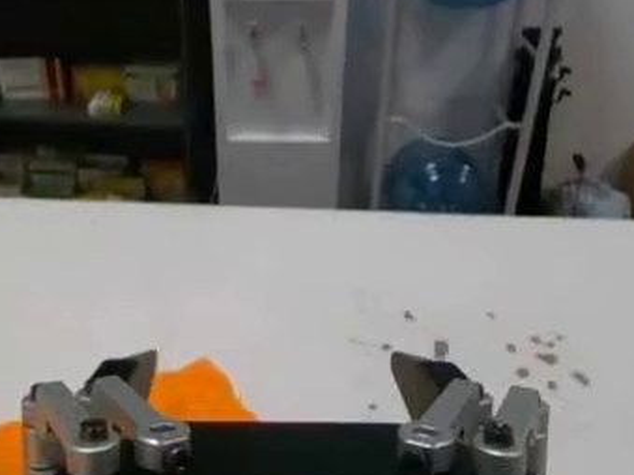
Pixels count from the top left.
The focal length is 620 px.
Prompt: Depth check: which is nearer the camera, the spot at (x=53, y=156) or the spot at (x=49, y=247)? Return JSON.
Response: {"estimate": "spot at (x=49, y=247)"}

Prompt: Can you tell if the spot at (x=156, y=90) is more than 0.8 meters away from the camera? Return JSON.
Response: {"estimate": true}

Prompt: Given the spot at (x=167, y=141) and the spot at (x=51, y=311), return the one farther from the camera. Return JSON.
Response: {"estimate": "spot at (x=167, y=141)"}

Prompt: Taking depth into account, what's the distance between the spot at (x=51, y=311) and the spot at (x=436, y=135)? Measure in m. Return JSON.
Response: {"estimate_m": 1.58}

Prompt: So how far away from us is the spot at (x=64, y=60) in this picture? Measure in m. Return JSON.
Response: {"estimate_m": 1.69}

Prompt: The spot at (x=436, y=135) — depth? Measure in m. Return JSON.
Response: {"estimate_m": 1.82}

